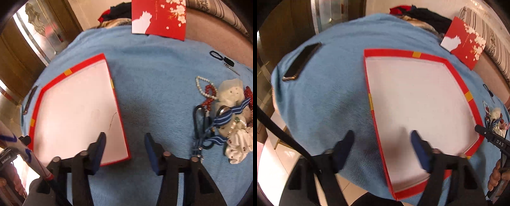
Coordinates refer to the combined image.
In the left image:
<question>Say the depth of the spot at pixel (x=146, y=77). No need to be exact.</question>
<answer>19 centimetres</answer>
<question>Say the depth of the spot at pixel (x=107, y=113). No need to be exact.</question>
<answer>16 centimetres</answer>
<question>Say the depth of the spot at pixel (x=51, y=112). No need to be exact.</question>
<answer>20 centimetres</answer>
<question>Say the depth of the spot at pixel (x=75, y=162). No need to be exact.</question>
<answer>6 centimetres</answer>
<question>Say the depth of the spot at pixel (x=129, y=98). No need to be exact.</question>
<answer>18 centimetres</answer>
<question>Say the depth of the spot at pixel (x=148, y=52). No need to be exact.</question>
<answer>23 centimetres</answer>
